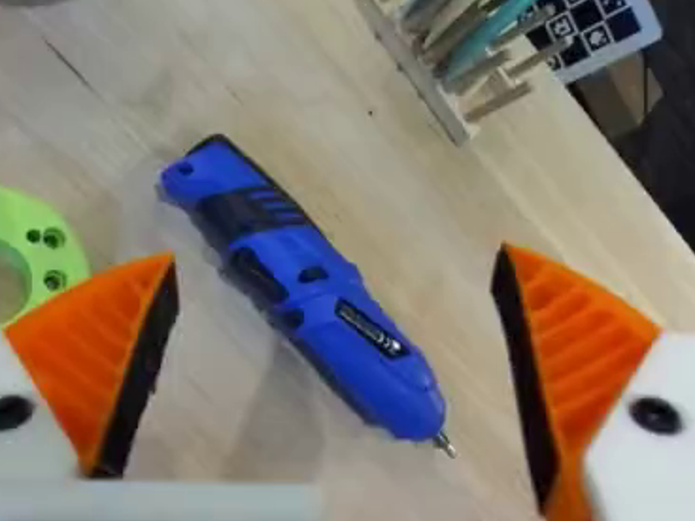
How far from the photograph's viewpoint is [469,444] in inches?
17.63

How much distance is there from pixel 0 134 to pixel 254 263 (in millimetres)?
136

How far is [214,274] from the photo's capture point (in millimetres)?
369

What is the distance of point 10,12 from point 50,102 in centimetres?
5.0

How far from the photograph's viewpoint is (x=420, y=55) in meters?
0.469

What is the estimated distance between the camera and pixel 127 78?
361 mm

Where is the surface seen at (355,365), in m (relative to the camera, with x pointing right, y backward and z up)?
(0.004, -0.366, -0.055)

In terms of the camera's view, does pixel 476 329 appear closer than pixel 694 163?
Yes

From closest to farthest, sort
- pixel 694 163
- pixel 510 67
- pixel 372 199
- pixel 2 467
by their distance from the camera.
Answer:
pixel 2 467, pixel 372 199, pixel 510 67, pixel 694 163

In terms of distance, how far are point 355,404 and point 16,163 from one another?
8.54 inches

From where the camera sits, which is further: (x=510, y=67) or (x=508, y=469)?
(x=510, y=67)

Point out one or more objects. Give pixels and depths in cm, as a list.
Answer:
- blue electric screwdriver [305,285]: 35.5 cm

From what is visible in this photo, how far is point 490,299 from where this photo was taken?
48.3cm

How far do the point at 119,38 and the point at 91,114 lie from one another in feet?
0.159

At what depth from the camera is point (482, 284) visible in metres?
0.483

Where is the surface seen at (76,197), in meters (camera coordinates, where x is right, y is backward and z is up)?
(-0.134, -0.334, 0.031)

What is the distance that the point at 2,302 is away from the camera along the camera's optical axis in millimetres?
303

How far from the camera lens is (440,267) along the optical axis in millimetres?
463
